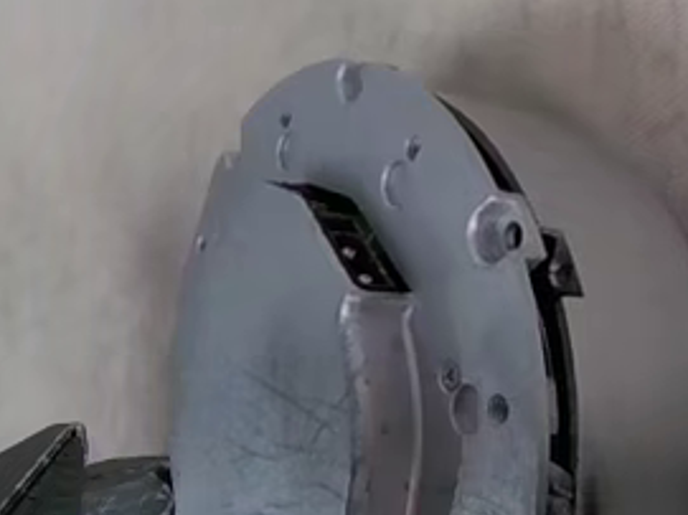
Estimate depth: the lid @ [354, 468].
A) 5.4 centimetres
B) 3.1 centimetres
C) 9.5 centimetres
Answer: C
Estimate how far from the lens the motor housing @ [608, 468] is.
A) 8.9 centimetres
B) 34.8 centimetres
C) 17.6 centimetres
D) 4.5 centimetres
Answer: A
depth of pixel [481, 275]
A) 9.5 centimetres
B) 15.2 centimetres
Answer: A
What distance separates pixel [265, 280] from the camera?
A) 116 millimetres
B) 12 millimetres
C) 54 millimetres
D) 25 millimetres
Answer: A
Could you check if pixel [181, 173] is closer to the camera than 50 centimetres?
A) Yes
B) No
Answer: A
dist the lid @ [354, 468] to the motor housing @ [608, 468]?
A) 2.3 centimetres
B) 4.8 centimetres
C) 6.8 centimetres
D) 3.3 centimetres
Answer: A
